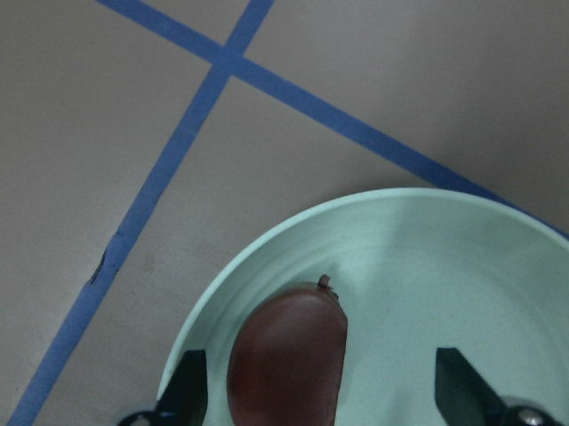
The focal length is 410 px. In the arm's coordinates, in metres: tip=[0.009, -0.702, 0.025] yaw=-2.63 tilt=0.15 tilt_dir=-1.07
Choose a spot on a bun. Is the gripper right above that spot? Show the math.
Bun: at (286, 358)
Where the gripper would land: (318, 361)
Offset right in the picture ≈ -0.014 m
Offset up in the picture ≈ 0.006 m
Picture right, in the arm's axes = (cos(yaw), sin(yaw)) = (cos(-2.63), sin(-2.63)) = (-0.872, -0.490)
Picture up, in the arm's axes = (-sin(yaw), cos(yaw)) = (0.490, -0.872)
Move = offset right × picture right + offset up × picture up = -0.014 × (-0.872, -0.490) + 0.006 × (0.490, -0.872) = (0.015, 0.002) m
Target = tip + move = (0.009, -0.702) + (0.015, 0.002) = (0.024, -0.700) m
Distance to move = √(0.015² + 0.002²) = 0.015 m
Lined up (within 0.02 m)? 0.015 < 0.02, so yes
